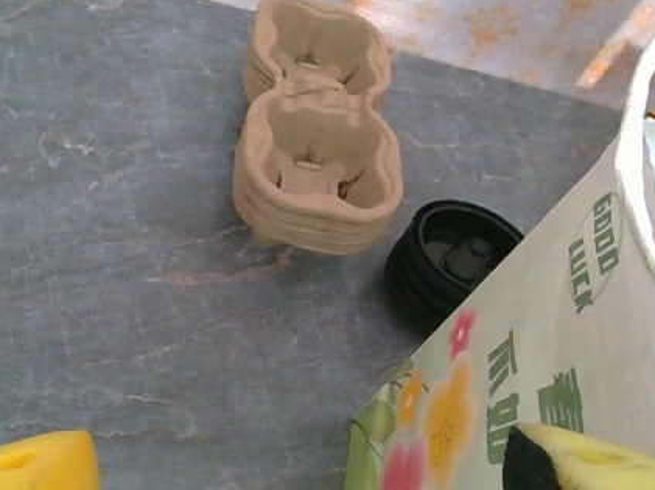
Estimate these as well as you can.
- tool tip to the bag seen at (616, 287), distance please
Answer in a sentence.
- The separation between the fingertips and the bag measures 4.3 inches.
